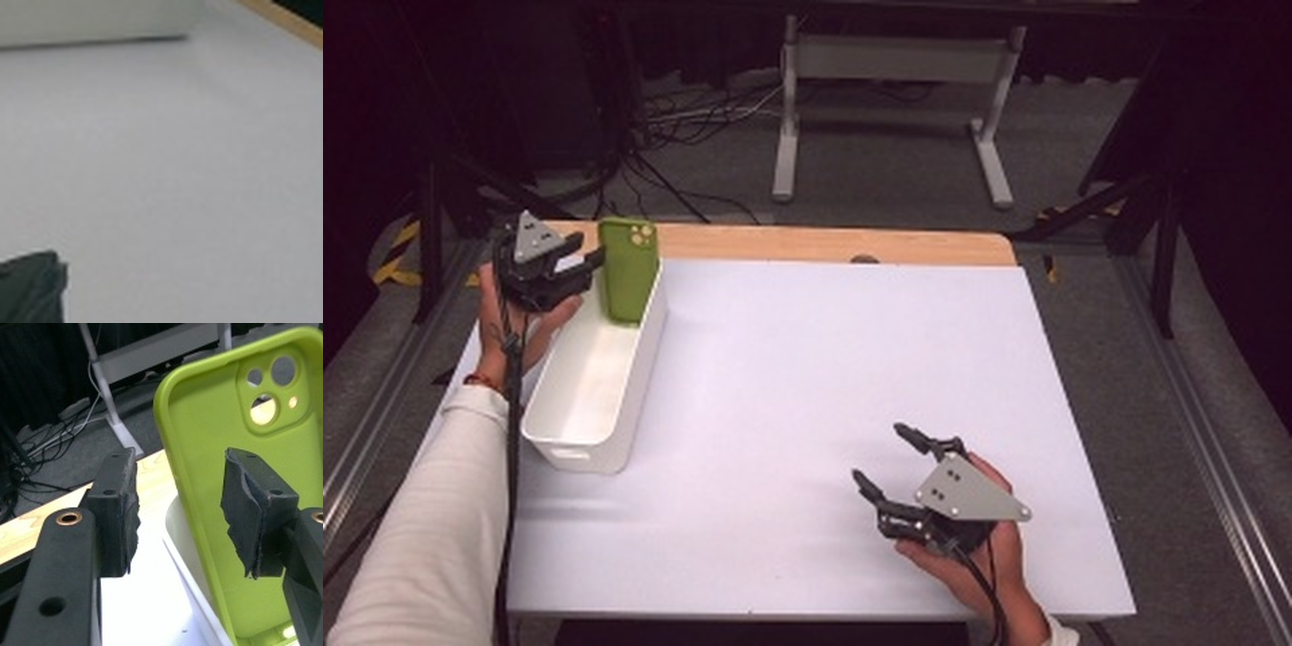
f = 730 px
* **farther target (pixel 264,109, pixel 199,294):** Pixel 264,109
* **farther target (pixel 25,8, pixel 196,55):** Pixel 196,55
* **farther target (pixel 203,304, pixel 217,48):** Pixel 217,48
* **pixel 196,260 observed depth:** 272 millimetres
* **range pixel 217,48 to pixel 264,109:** 81 millimetres
